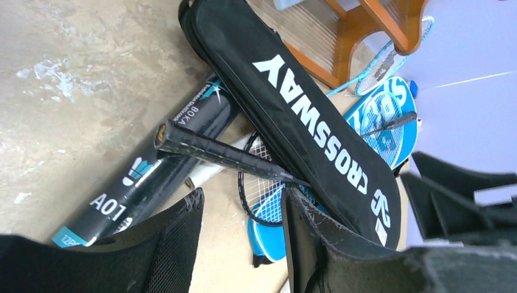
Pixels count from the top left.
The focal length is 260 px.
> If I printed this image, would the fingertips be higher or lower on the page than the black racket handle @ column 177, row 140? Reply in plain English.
In the image, the fingertips appear lower than the black racket handle @ column 177, row 140.
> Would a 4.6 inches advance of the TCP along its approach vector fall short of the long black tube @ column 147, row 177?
No.
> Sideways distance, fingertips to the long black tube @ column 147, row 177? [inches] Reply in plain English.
That's 4.1 inches left.
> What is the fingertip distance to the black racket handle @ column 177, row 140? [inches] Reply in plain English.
Looks like 5.0 inches.
